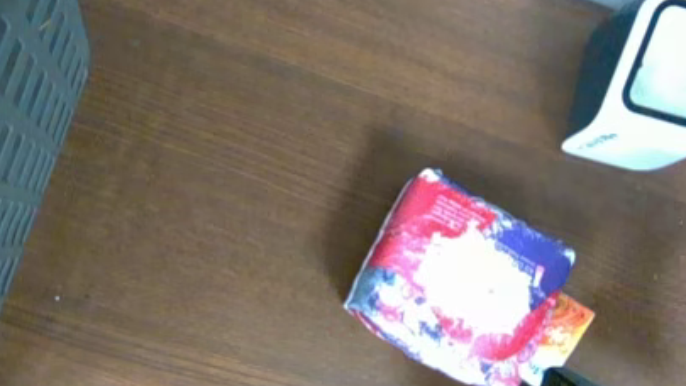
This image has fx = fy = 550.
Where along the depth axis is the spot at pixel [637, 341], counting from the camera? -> It's roughly 49.9 cm from the lens.
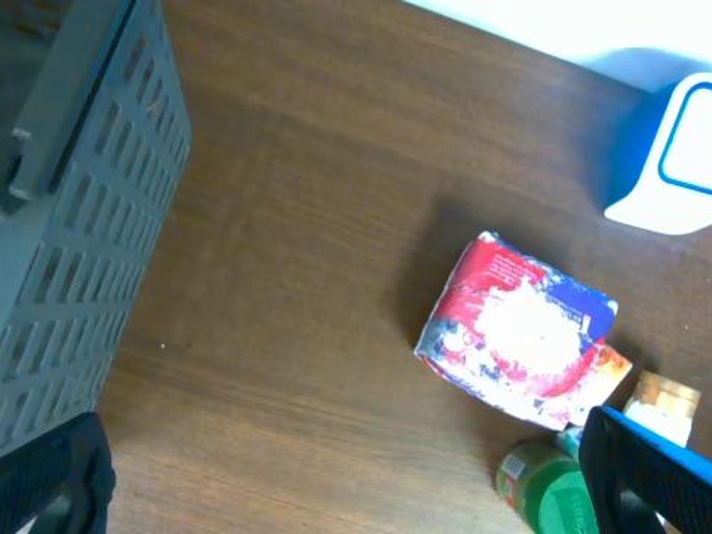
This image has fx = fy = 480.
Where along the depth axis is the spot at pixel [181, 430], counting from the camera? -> It's roughly 41.6 cm from the lens.
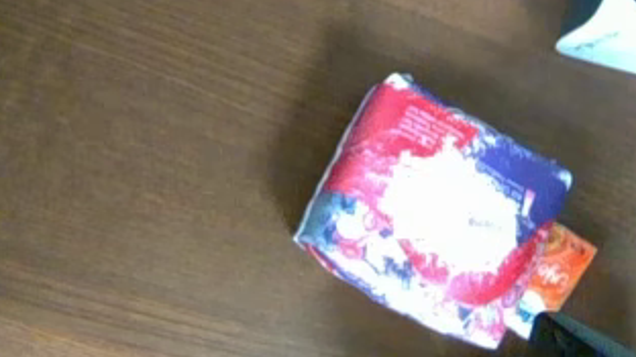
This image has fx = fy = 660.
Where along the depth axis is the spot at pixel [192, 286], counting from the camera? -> It's roughly 43.6 cm from the lens.
